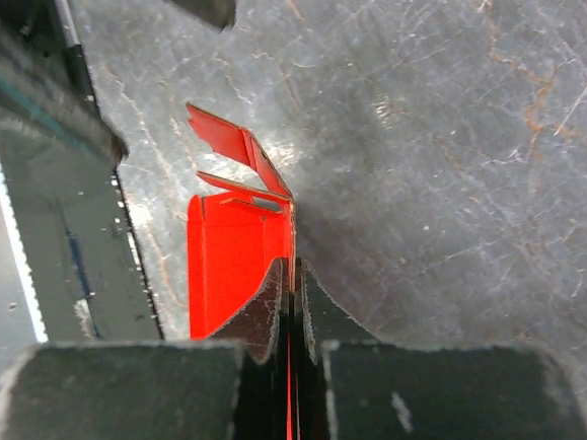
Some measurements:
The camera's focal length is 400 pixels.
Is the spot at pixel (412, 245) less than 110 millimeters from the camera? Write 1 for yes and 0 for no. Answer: 0
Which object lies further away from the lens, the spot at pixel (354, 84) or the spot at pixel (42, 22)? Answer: spot at pixel (42, 22)
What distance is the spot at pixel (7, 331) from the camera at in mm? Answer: 368
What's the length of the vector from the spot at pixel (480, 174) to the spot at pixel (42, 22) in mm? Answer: 372
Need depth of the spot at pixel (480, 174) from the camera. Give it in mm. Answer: 245
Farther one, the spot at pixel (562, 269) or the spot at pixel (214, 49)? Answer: spot at pixel (214, 49)
